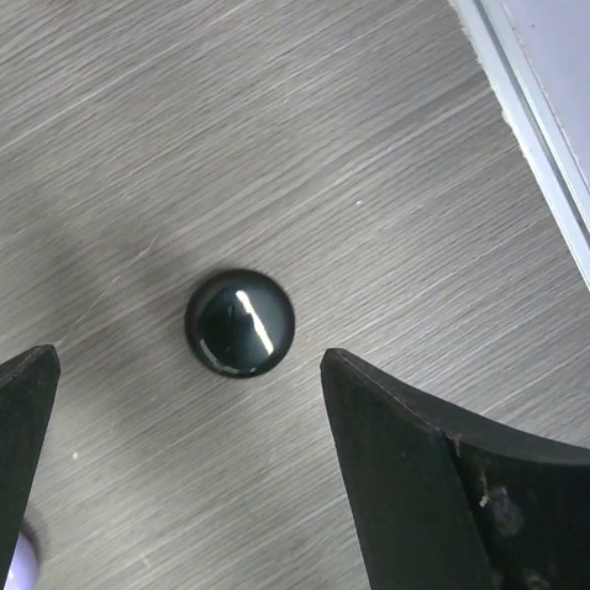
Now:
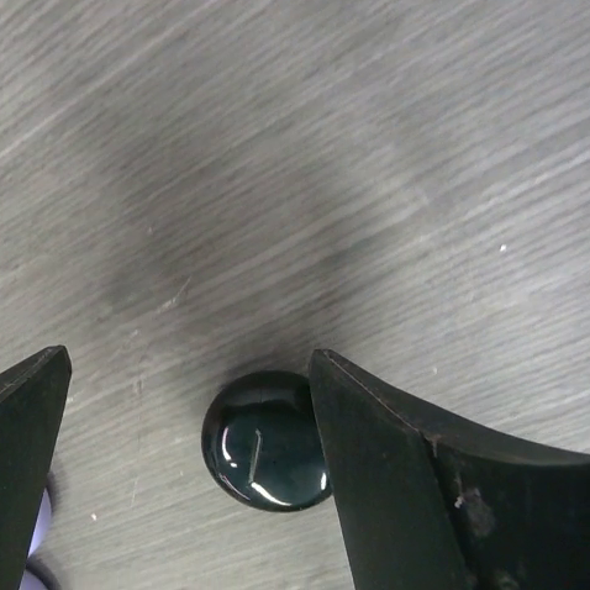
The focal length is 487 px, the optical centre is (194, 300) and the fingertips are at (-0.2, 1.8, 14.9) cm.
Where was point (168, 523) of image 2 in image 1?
[144, 448]
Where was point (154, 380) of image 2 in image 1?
[132, 317]
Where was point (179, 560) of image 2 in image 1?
[153, 484]
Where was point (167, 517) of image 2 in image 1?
[143, 442]
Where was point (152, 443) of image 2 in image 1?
[131, 373]
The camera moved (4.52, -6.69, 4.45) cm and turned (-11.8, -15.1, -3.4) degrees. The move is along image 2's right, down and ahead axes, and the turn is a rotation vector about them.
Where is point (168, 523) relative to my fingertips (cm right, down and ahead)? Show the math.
In image 1: (144, 448)
Lens distortion: small
Without the rotation = (144, 448) rotated by (11.8, 15.1, 3.4) degrees = (267, 344)
Disparity in y = 344 - 523 = -179 px
Pixels from centre = 344 - 300 = 44 px
Depth = (focal length * move down - pixels from centre * move ahead) / disparity = (487 * (-6.69) - 44 * 4.45) / (-179) = (-3258.03 - 195.8) / (-179) = -3453.83 / (-179) = 19.3 cm
Right of the camera = (x - centre x) * depth / focal length = (168 - 194) * 19.3 / 487 = -1.0 cm
Down from the camera = (y - centre y) * depth / focal length = (523 - 300) * 19.3 / 487 = 8.8 cm
From the fingertips = (right, down, depth) - fingertips = (-1.0, 8.8, 19.3) - (-0.2, 1.8, 14.9) = (-0.8, 7.0, 4.4) cm
Would the fingertips close on that exact spot? no
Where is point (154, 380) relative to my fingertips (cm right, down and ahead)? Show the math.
In image 1: (132, 317)
Lens distortion: small
Without the rotation = (132, 317) rotated by (11.8, 15.1, 3.4) degrees = (264, 215)
Disparity in y = 215 - 380 = -165 px
Pixels from centre = 215 - 300 = -85 px
Depth = (focal length * move down - pixels from centre * move ahead) / disparity = (487 * (-6.69) - (-85) * 4.45) / (-165) = (-3258.03 - (-378.25)) / (-165) = -2879.78 / (-165) = 17.5 cm
Right of the camera = (x - centre x) * depth / focal length = (154 - 194) * 17.5 / 487 = -1.4 cm
Down from the camera = (y - centre y) * depth / focal length = (380 - 300) * 17.5 / 487 = 2.9 cm
From the fingertips = (right, down, depth) - fingertips = (-1.4, 2.9, 17.5) - (-0.2, 1.8, 14.9) = (-1.2, 1.1, 2.6) cm
Would the fingertips close on that exact spot? no
